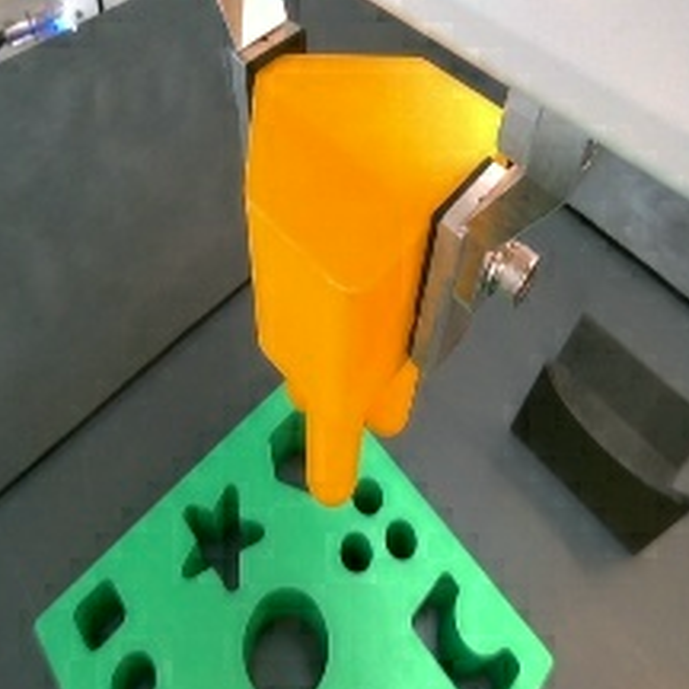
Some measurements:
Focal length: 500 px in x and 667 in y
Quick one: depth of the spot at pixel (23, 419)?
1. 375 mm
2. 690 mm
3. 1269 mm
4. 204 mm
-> 1
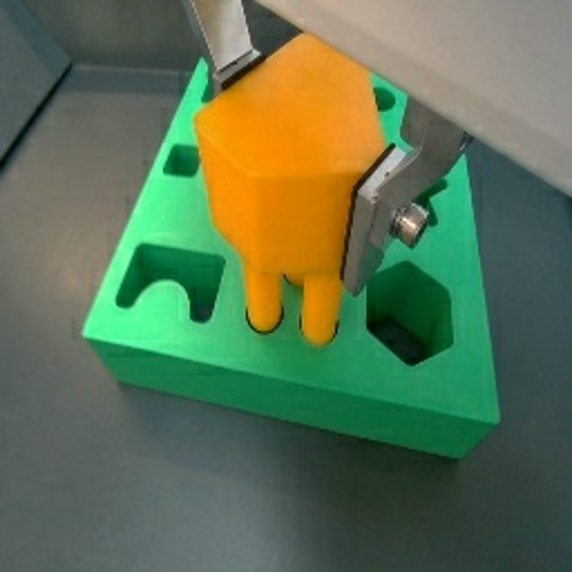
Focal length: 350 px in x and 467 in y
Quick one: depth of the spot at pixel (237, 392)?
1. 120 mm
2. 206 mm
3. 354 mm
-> 2
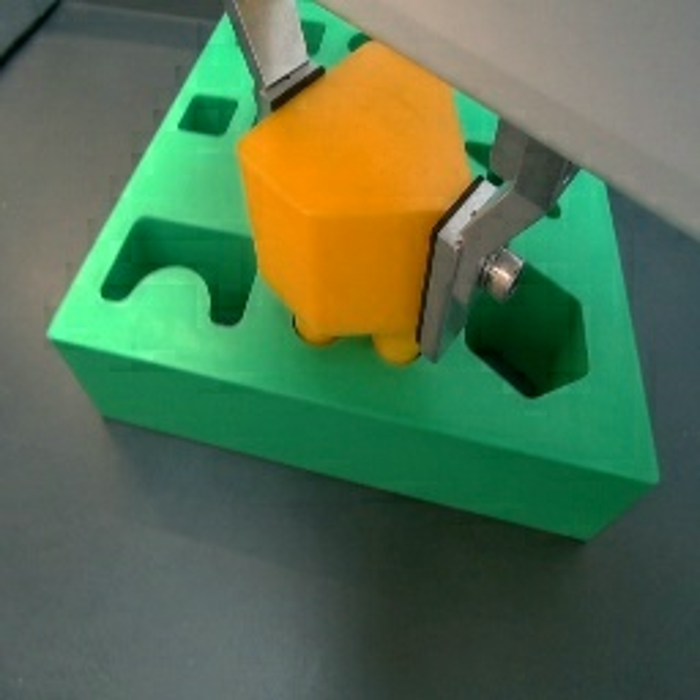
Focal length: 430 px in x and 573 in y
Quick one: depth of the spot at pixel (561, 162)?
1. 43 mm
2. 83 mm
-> 2
